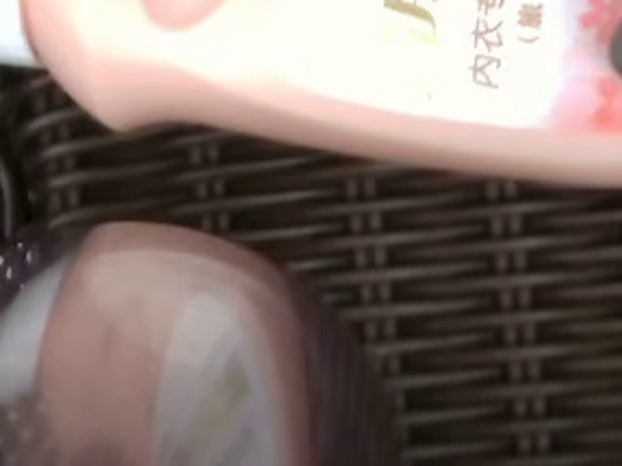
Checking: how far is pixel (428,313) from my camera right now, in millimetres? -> I'd say 252 millimetres.
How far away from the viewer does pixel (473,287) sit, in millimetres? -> About 250 millimetres from the camera.
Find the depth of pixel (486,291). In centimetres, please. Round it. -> It's about 25 centimetres away.
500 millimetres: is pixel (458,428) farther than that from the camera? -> No
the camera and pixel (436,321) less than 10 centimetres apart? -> No
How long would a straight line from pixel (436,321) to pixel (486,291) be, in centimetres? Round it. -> About 1 centimetre apart.
